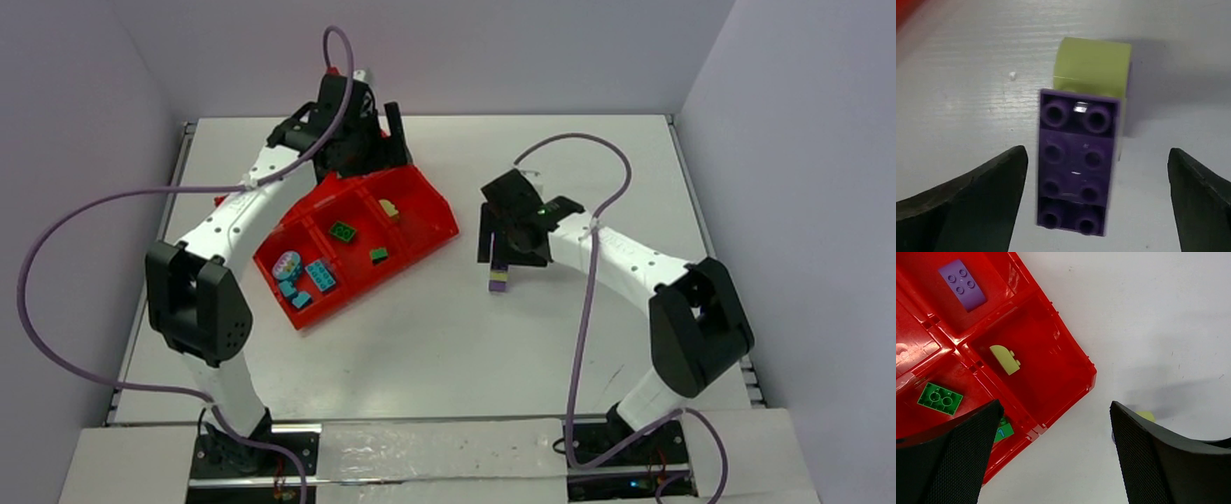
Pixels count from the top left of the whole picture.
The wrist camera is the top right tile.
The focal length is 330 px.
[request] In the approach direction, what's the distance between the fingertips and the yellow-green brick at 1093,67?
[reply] 2.6cm
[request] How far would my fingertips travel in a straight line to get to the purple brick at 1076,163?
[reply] 1.7cm
